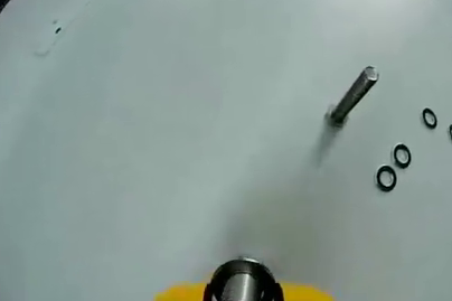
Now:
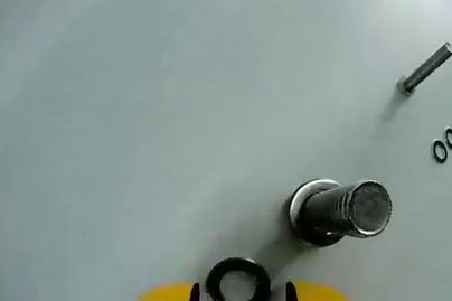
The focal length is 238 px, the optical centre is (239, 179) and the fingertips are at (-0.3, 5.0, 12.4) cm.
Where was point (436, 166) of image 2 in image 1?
[384, 194]
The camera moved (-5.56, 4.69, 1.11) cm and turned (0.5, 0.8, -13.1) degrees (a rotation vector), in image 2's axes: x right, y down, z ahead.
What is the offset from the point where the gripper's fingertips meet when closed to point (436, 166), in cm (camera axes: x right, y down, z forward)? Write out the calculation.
Same point in image 1: (384, 194)
Lens distortion: too large to triangulate
Estimated depth ~ 13.7 cm
Right of the camera ~ 15.4 cm
Down from the camera ~ -1.0 cm
Offset = (right, down, depth) - fingertips = (15.4, -1.0, 13.7) - (-0.3, 5.0, 12.4) = (15.7, -6.0, 1.3) cm
Would the fingertips close on that exact spot? no
